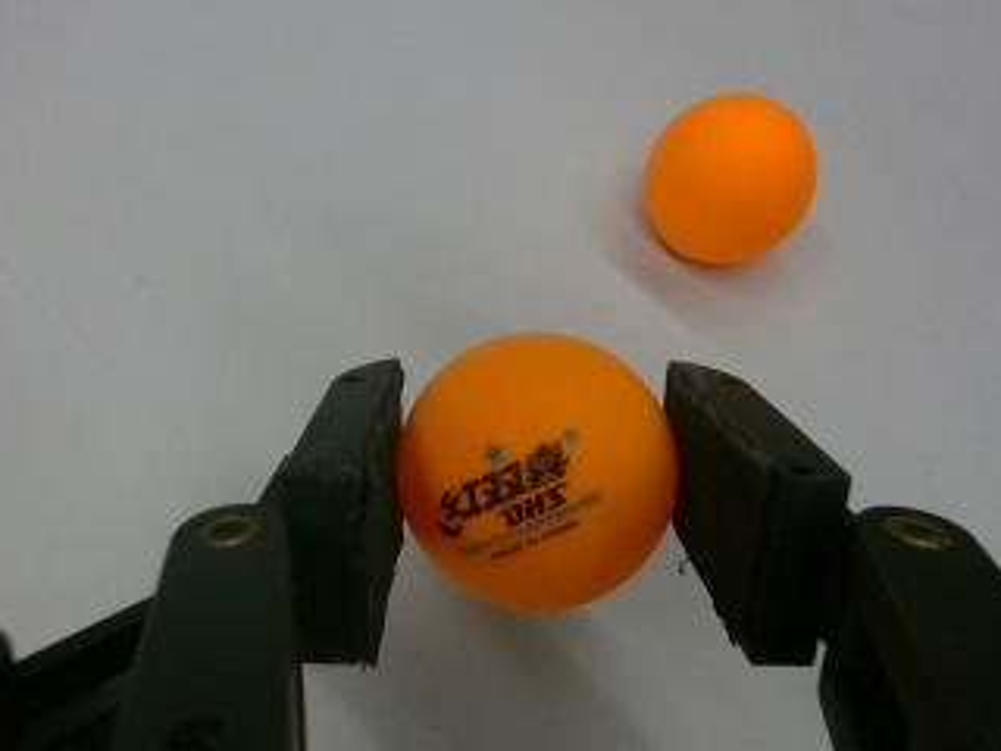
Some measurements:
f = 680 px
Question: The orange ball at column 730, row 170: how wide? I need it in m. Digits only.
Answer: 0.038

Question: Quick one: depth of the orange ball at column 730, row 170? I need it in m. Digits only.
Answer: 0.150

